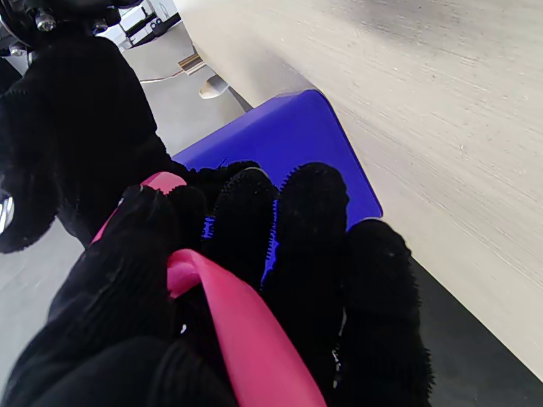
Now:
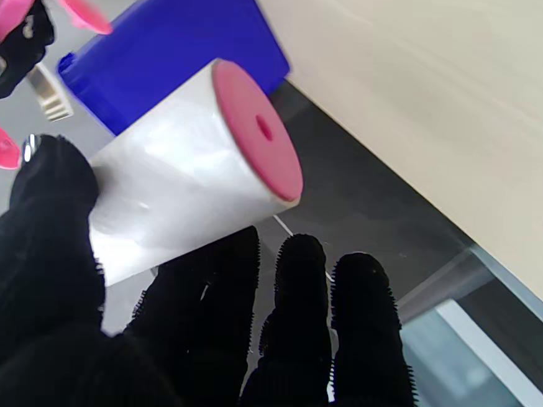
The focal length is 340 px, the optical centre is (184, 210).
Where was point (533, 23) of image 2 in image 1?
out of view
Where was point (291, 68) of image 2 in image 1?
[383, 213]
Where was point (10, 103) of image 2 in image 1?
hidden
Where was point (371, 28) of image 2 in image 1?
[516, 207]
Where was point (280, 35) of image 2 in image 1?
[376, 181]
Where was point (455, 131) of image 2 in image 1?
out of view
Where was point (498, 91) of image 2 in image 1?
out of view
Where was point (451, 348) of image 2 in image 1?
out of view
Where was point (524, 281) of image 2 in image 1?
out of view
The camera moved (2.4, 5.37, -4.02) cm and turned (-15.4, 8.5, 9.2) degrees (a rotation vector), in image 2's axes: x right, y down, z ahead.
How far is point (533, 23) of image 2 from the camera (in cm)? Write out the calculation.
Match in image 1: out of view, so can't triangulate
Depth ≈ 17.3 cm
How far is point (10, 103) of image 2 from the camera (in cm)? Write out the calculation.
Match in image 1: hidden, so can't triangulate
Depth ≈ 83.4 cm
